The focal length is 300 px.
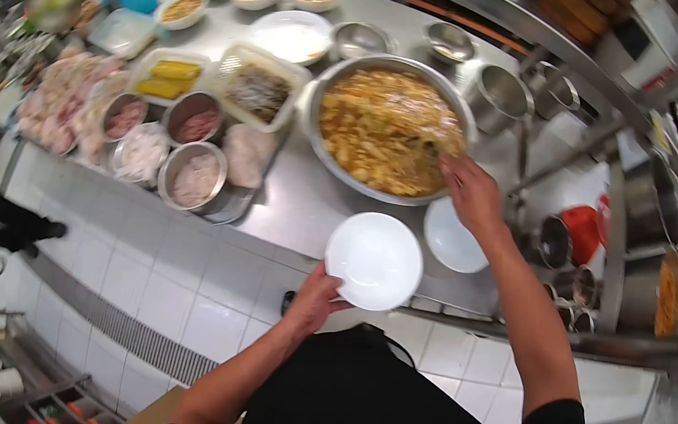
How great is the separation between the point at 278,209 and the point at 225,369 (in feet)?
1.164

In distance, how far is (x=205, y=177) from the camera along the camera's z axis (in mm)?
560

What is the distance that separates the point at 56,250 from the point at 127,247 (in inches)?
36.15

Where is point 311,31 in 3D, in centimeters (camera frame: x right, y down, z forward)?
(-6.9, -48.9, 68.7)

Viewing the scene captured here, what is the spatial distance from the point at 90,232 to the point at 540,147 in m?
2.304

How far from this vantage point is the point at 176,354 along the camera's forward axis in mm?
1281

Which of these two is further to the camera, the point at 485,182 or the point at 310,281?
the point at 310,281

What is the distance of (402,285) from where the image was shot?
1.658 feet

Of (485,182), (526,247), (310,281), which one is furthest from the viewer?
(526,247)

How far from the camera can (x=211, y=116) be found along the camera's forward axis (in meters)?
0.612

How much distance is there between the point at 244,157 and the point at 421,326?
1.273 m

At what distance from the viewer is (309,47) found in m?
0.681

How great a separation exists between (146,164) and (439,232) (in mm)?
614

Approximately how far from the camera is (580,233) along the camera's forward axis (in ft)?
1.954

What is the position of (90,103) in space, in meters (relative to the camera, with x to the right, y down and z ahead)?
(-0.641, -0.293, 0.524)

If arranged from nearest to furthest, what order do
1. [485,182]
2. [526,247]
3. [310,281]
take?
[485,182], [310,281], [526,247]

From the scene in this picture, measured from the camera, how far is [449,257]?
1.873ft

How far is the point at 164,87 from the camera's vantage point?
59.0cm

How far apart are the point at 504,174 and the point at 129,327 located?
1869 millimetres

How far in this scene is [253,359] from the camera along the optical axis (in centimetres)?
38.5

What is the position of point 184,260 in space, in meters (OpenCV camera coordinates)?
(-0.803, 0.250, 1.372)
